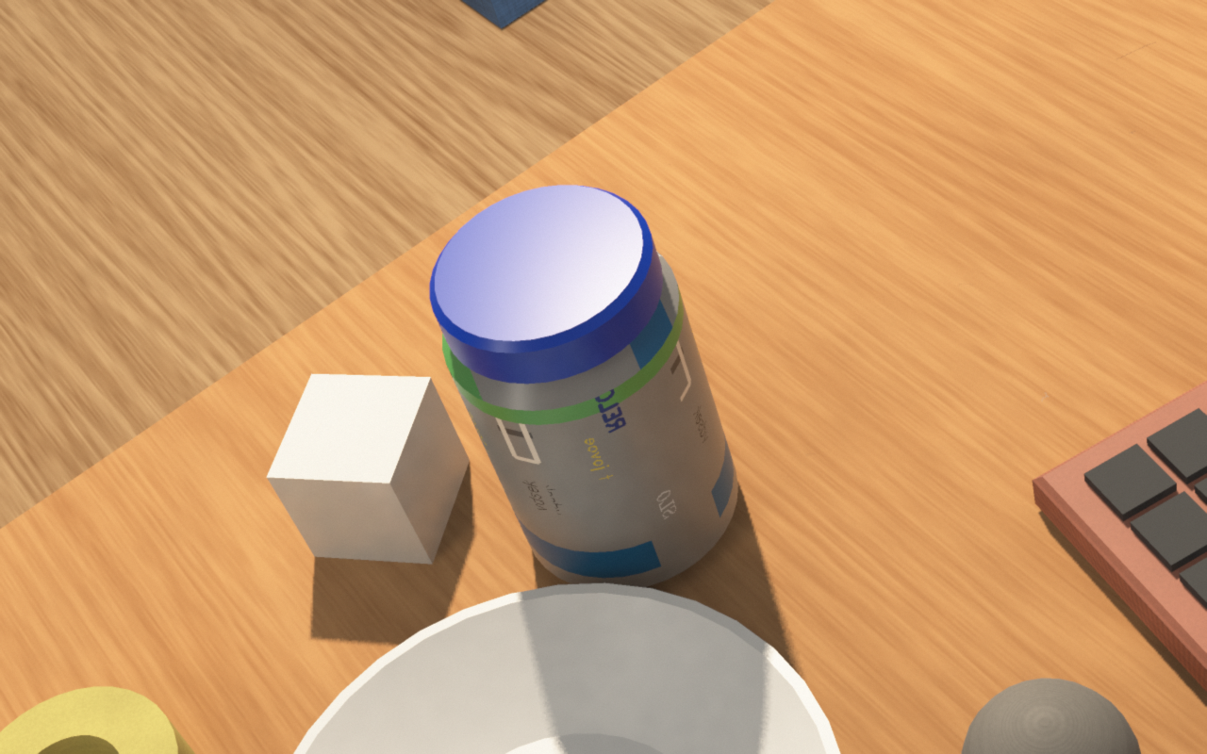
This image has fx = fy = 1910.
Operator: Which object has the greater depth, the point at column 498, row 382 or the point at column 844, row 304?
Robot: the point at column 844, row 304
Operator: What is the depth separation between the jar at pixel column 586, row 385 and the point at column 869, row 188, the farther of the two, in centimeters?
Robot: 14.2 centimetres
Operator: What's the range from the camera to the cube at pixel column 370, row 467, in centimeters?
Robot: 51.6 centimetres
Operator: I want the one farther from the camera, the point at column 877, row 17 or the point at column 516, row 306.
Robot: the point at column 877, row 17
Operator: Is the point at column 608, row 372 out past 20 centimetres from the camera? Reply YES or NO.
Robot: YES
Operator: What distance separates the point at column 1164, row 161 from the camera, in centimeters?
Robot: 57.1 centimetres
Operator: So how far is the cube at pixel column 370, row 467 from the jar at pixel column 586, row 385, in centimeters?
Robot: 9.0 centimetres
